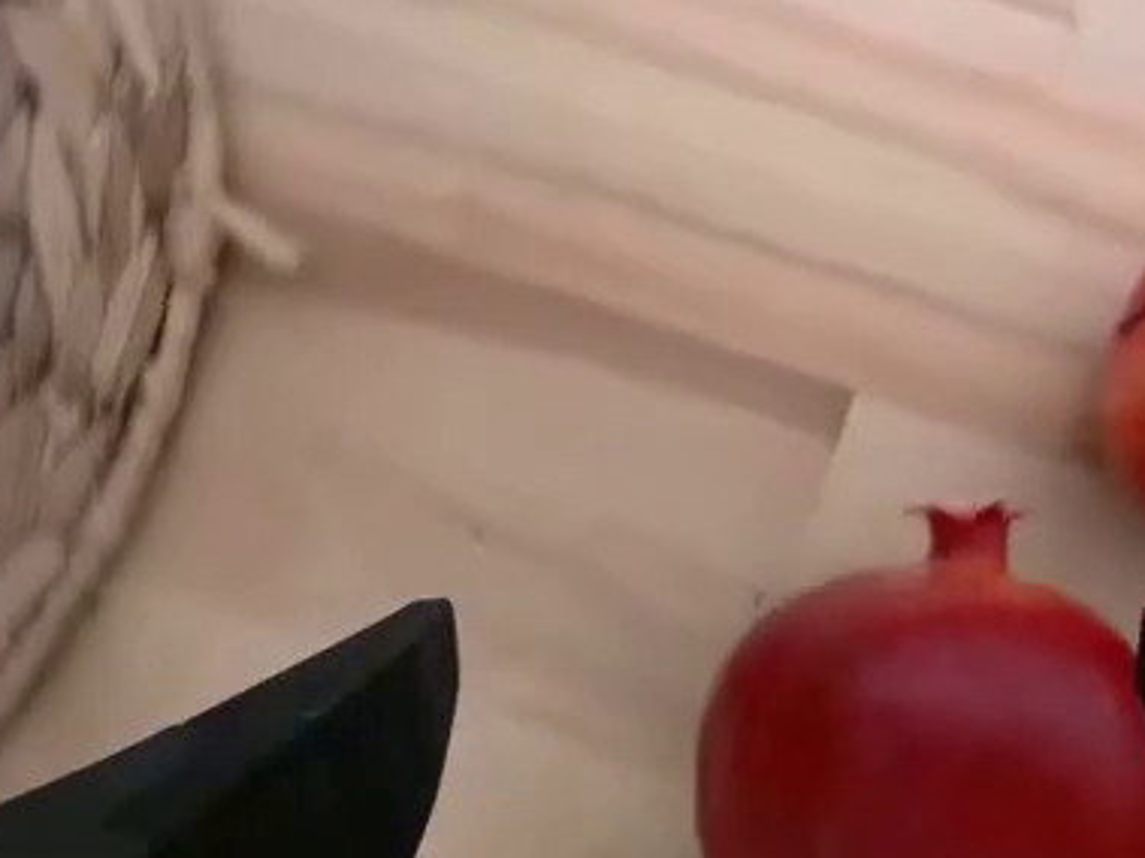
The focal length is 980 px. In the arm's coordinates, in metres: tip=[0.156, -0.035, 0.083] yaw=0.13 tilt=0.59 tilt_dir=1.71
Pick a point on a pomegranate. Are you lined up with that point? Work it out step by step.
Pomegranate: at (941, 765)
Where the gripper would land: (787, 653)
Error right in the image ≈ 0.021 m
Error up in the image ≈ -0.017 m
Image right, in the arm's axes = (cos(yaw), sin(yaw)) = (cos(0.13), sin(0.13)) = (0.992, 0.130)
Image up, in the arm's axes = (-sin(yaw), cos(yaw)) = (-0.130, 0.992)
Move = error right × image right + error up × image up = 0.021 × (0.992, 0.130) + (-0.017) × (-0.130, 0.992) = (0.023, -0.014) m
New position = tip + move = (0.156, -0.035) + (0.023, -0.014) = (0.179, -0.049) m
Distance to move = √(0.023² + (-0.014)²) = 0.027 m
Lined up (within 0.02 m)? 0.027 ≥ 0.02, so no
